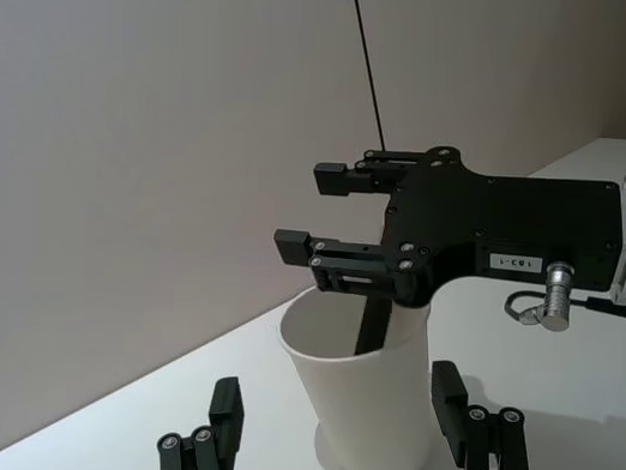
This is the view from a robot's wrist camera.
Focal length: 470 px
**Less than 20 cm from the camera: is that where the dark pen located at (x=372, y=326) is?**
no

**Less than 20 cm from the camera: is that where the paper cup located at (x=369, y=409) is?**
no

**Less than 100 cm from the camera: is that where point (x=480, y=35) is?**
yes

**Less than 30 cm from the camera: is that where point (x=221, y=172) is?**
no

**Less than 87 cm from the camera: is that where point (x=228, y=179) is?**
yes

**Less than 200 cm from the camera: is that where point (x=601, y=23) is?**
yes

